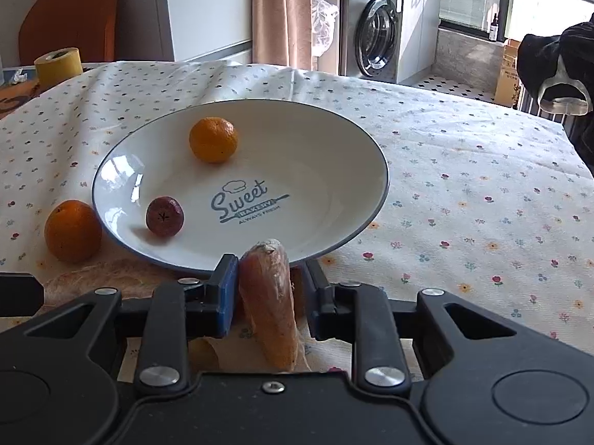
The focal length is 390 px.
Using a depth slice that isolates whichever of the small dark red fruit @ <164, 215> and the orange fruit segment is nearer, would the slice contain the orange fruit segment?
Yes
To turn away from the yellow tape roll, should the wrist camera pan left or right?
Right
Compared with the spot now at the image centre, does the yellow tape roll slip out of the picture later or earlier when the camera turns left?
Later
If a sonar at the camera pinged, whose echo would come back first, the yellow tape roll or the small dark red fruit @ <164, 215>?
The small dark red fruit
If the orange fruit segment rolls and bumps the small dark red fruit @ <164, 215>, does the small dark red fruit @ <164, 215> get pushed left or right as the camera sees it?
Left
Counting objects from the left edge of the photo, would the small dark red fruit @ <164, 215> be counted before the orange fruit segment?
Yes
